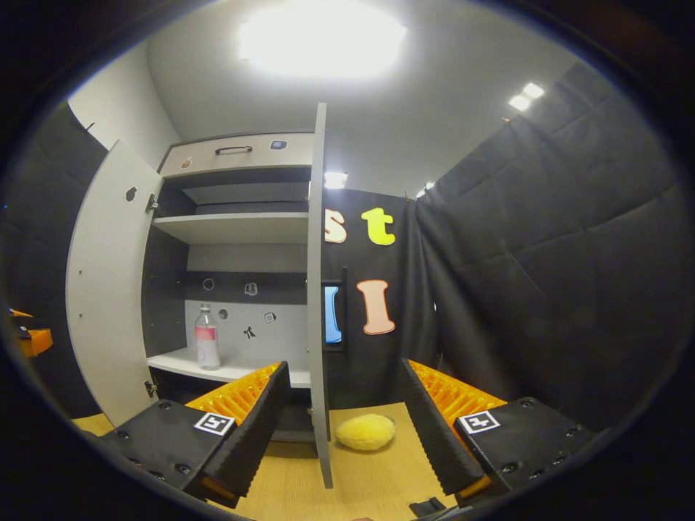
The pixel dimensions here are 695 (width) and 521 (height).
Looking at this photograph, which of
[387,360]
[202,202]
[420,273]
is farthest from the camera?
[420,273]

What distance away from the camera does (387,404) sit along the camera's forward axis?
3.017ft

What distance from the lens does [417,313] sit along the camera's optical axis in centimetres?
108.0

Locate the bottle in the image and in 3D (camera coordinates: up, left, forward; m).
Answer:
[205, 338], at (-0.230, 0.371, 0.490)

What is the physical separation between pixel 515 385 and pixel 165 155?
1495mm

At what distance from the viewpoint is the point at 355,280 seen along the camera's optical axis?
107.7 cm

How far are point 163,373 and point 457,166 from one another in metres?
1.582

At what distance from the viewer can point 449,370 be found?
905 mm

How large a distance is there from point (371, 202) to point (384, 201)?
97 millimetres

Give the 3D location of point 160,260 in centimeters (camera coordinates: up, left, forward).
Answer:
(0.5, 59.6, 55.6)

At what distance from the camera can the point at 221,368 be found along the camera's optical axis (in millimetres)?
498

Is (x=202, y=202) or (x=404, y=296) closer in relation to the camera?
(x=202, y=202)

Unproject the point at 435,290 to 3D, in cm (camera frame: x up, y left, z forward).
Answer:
(-16.9, -44.2, 109.0)

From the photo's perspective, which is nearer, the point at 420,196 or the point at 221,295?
the point at 221,295

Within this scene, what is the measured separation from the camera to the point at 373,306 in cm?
105.4

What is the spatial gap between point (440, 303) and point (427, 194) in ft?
2.311

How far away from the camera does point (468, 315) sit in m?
0.877

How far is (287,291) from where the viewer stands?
2.759 ft
